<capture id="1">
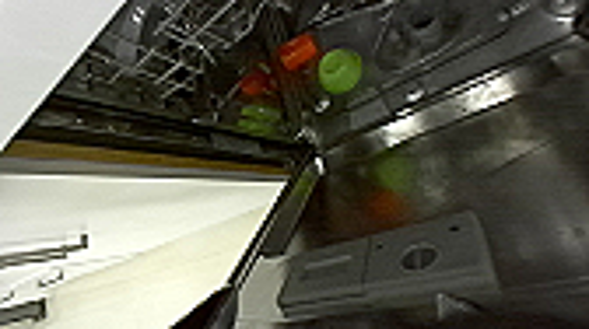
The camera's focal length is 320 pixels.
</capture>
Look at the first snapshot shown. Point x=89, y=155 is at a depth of 0.392 m.
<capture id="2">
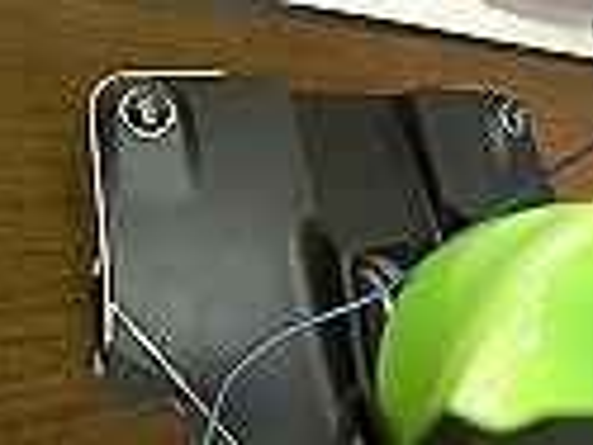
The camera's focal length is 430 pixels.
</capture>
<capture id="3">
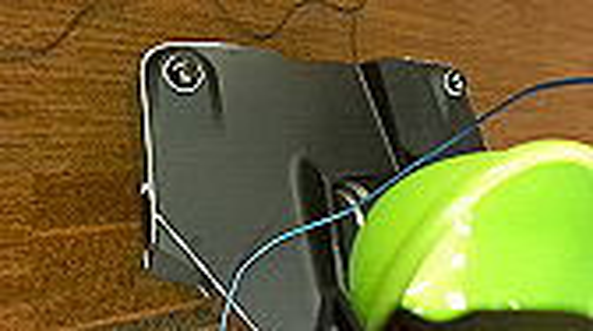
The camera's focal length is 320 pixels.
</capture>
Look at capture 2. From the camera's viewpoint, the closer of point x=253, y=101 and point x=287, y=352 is point x=287, y=352.
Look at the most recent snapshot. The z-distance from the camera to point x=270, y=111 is 0.489 m.
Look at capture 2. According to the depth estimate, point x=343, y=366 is 0.431 m from the camera.
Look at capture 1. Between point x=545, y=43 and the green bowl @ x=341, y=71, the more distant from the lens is the green bowl @ x=341, y=71.
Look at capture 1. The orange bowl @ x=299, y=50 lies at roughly 0.817 m from the camera.
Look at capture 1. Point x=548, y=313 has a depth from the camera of 0.197 m.
